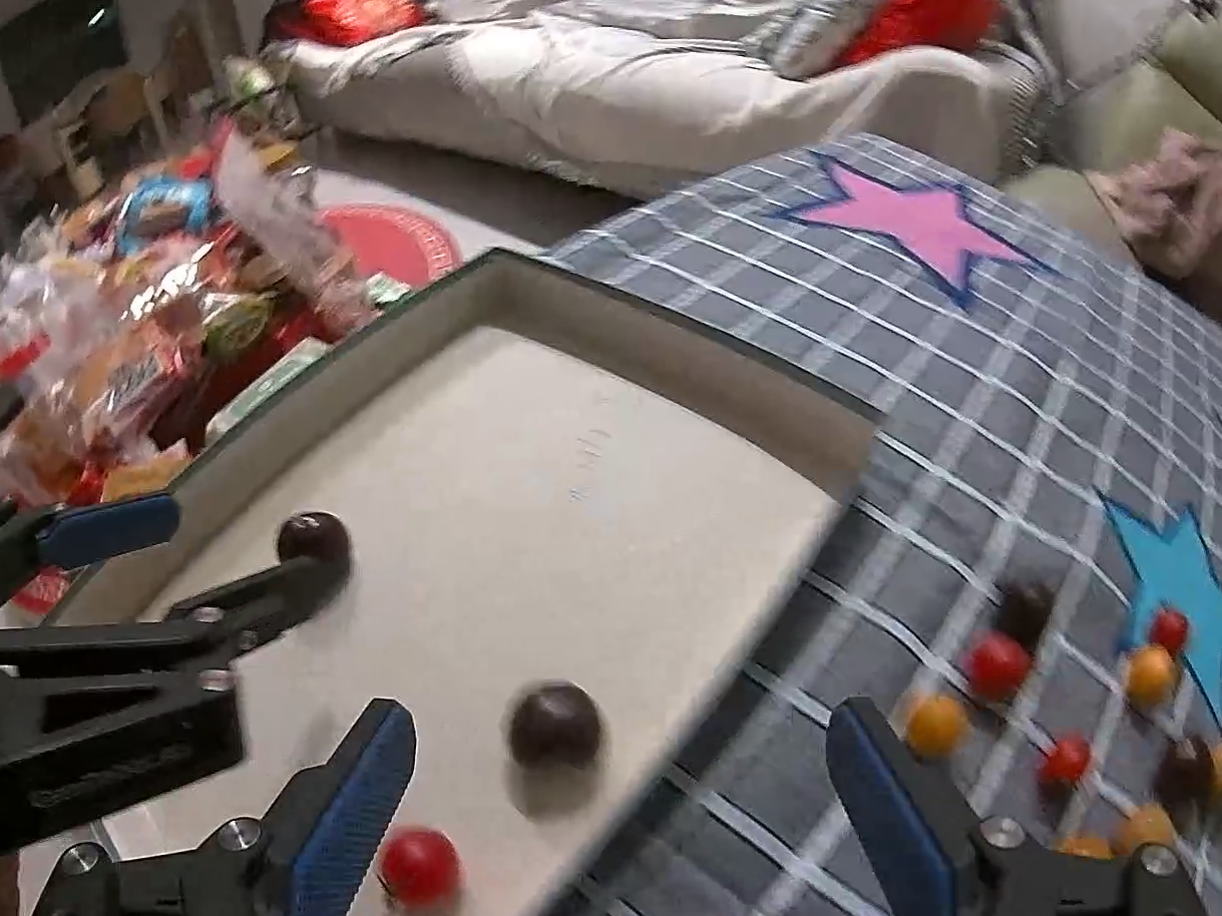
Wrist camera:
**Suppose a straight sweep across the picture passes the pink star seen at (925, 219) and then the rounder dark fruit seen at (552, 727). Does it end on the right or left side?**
Left.

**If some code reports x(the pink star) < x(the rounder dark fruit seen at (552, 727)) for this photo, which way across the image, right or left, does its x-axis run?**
Left.

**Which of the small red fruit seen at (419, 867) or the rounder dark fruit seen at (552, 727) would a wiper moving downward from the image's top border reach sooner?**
The rounder dark fruit.

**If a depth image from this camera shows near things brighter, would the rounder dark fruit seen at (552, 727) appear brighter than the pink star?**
Yes.

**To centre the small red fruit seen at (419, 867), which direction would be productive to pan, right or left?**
Left.

